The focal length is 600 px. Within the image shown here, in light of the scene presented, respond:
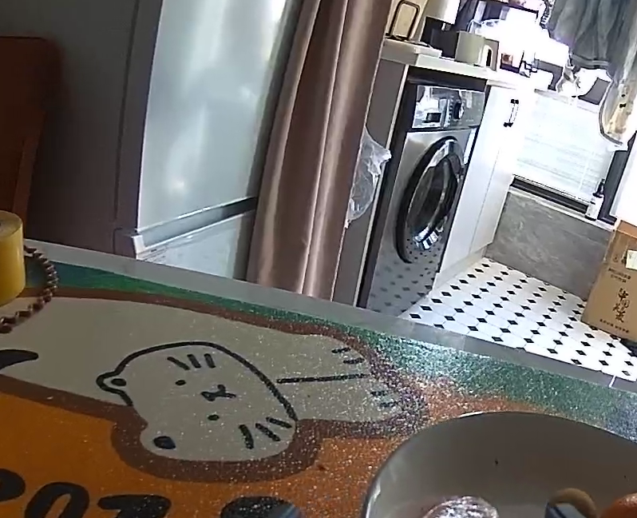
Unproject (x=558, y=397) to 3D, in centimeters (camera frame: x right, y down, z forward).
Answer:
(17.0, 9.6, 39.0)

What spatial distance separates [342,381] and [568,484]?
0.508 ft

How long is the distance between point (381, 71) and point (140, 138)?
0.821 meters

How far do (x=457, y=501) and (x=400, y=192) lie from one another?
1.482 meters

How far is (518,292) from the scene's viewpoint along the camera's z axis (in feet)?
8.211

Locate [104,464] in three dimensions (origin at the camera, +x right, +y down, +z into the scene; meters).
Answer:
(-0.109, 0.096, 0.269)

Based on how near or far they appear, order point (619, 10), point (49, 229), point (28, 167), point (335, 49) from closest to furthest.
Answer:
point (28, 167) → point (49, 229) → point (335, 49) → point (619, 10)

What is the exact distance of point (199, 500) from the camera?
0.848ft

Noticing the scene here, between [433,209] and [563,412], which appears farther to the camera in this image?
[433,209]

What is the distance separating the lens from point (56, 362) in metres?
0.341

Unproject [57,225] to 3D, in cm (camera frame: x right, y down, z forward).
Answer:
(-46.8, -7.7, 99.4)

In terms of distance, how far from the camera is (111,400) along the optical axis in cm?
31.7

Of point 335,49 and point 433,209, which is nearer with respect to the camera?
point 335,49

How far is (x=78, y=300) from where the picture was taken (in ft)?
1.358

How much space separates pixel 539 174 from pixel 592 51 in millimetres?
954

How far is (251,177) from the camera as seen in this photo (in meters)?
1.162

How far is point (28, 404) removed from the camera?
30.2 cm

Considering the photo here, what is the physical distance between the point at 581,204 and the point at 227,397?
102.97 inches

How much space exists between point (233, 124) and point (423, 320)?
125.0 cm

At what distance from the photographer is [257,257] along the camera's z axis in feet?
3.990

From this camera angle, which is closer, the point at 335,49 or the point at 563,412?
the point at 563,412

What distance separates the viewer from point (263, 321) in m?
0.426

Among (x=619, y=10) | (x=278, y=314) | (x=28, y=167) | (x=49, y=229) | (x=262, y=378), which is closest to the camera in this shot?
(x=262, y=378)
